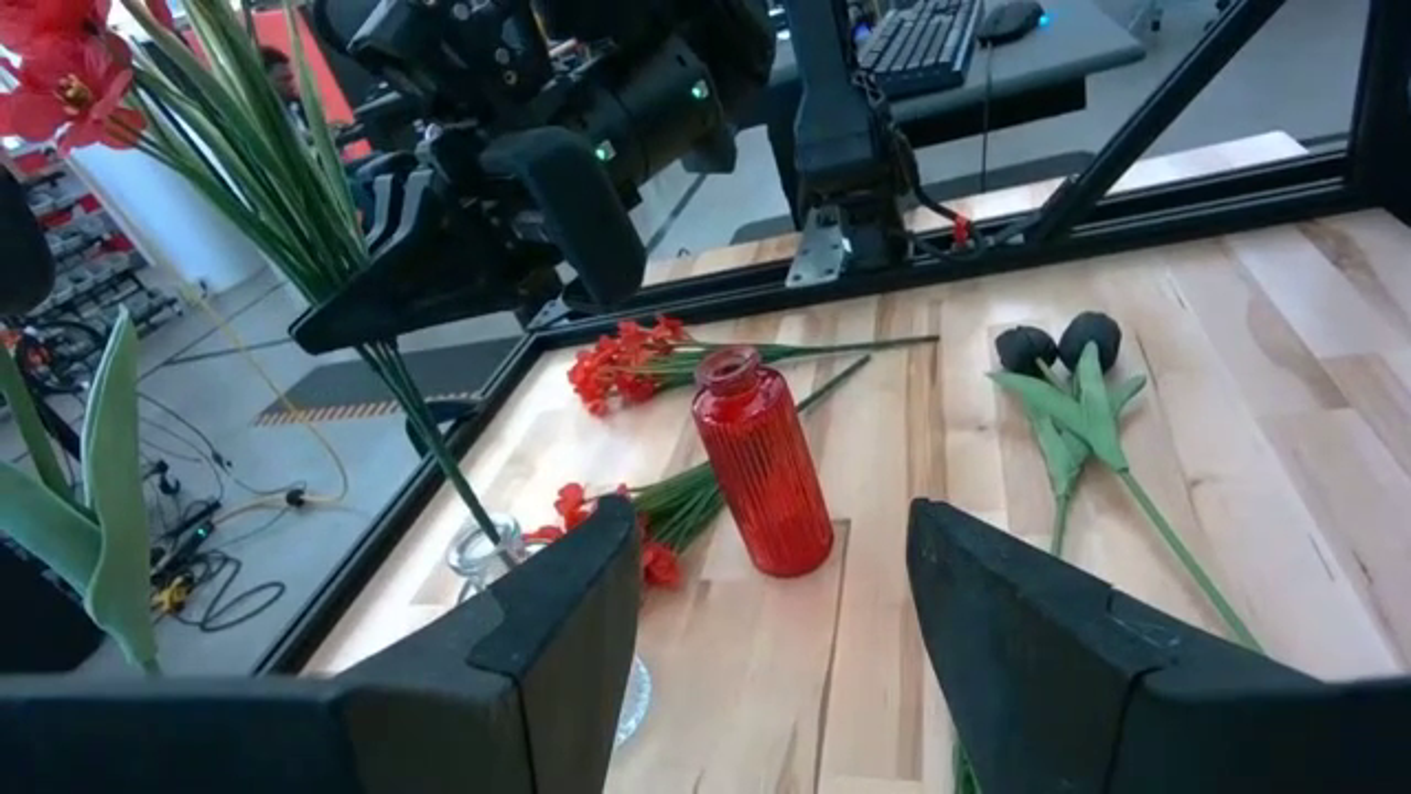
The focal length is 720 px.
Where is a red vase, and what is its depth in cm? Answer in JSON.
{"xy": [741, 409], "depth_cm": 36.0}
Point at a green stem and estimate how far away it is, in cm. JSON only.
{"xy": [1129, 481], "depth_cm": 37.4}
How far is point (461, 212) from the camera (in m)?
0.263
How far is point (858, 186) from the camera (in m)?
0.595
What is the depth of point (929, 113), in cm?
85.5
